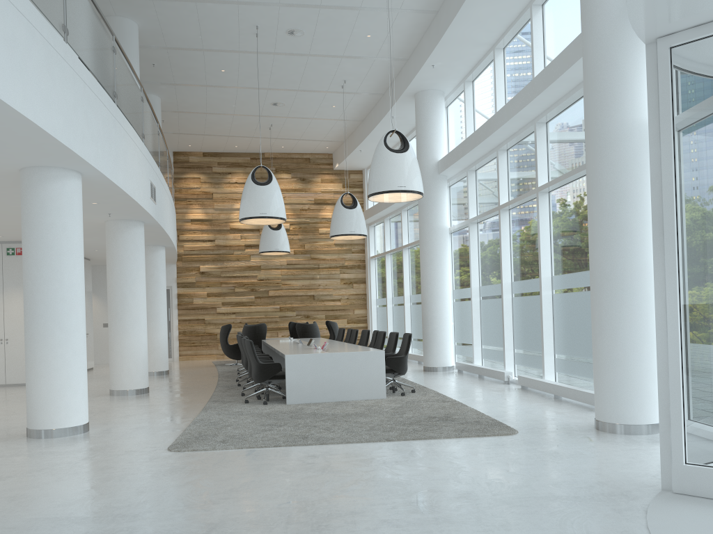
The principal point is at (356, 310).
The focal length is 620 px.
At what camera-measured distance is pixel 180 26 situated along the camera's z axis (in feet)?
37.3

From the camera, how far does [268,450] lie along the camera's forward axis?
598 centimetres

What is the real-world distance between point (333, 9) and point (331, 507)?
946 centimetres

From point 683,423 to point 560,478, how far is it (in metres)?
0.98

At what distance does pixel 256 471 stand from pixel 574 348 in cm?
557

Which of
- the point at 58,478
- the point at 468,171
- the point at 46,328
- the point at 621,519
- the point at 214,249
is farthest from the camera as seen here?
the point at 214,249

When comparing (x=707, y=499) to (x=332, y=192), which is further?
(x=332, y=192)

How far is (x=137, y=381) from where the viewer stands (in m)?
10.9

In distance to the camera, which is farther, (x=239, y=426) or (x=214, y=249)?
(x=214, y=249)

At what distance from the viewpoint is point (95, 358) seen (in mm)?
19272

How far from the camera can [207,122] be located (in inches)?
667

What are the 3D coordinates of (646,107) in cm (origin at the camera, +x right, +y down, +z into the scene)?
(293, -205, 624)

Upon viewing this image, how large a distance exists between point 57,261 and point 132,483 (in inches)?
131

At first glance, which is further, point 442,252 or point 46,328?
point 442,252

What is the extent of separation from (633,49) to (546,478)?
4392 millimetres

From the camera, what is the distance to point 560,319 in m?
9.39

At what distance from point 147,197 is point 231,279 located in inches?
389

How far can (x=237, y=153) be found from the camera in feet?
65.9

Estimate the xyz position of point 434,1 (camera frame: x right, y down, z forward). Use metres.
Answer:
(1.35, -5.36, 10.74)

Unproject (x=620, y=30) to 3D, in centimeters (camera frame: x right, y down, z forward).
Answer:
(265, -281, 621)

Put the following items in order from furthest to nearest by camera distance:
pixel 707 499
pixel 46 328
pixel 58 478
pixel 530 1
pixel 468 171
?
pixel 468 171 → pixel 530 1 → pixel 46 328 → pixel 58 478 → pixel 707 499

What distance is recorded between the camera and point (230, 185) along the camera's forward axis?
65.8ft

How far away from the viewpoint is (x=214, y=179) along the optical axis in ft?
65.3
